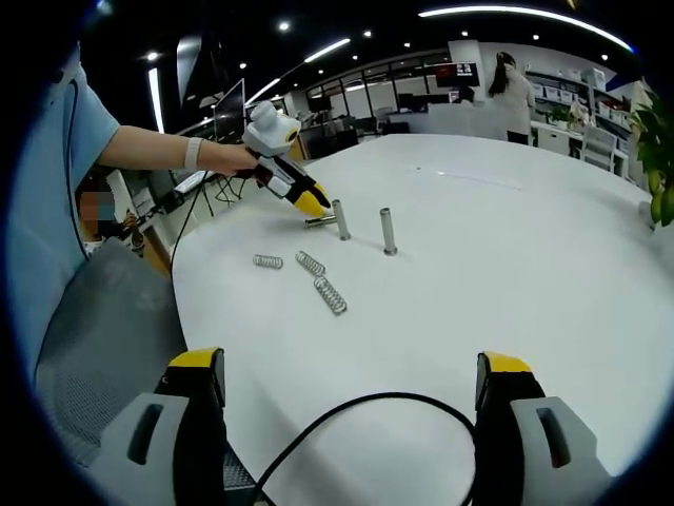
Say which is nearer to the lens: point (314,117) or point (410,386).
point (410,386)

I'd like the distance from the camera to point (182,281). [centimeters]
34.1

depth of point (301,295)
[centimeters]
24.7

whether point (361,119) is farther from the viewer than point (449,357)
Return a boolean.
true

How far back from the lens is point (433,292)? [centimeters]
20.7

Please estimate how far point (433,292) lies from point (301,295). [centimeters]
14.2

